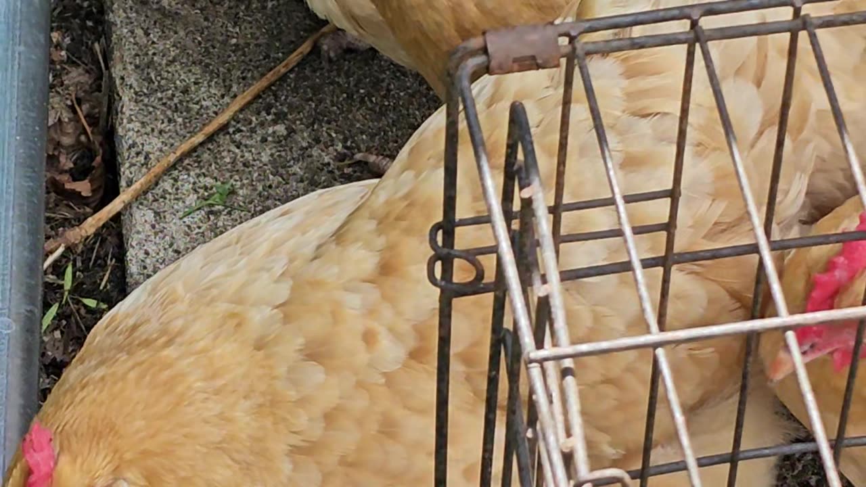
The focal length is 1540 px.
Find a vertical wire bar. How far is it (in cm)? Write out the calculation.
Pixel: (758, 270)
Edge pixels: (731, 484), (797, 6)
Apparent size = √((797 - 731)² + (484 - 6)²) = 483 px
Physical size ≈ 23.9 cm
Distance from the camera = focal length × physical size / apparent size = 1540 × 23.9 / 483 = 76.2 cm
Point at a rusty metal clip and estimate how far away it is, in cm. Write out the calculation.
Pixel: (522, 49)
Edge pixels: (488, 52), (559, 44)
Apparent size = √((559 - 488)² + (52 - 44)²) = 71 px
Physical size ≈ 3.0 cm
Distance from the camera = focal length × physical size / apparent size = 1540 × 3.0 / 71 = 65.1 cm
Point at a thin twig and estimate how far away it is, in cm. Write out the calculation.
Pixel: (183, 148)
Edge pixels: (48, 252), (333, 26)
Apparent size = √((333 - 48)² + (252 - 26)²) = 364 px
Physical size ≈ 27.9 cm
Distance from the camera = focal length × physical size / apparent size = 1540 × 27.9 / 364 = 118.0 cm
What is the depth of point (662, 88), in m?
0.831
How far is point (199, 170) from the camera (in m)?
1.193
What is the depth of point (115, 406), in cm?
81.5
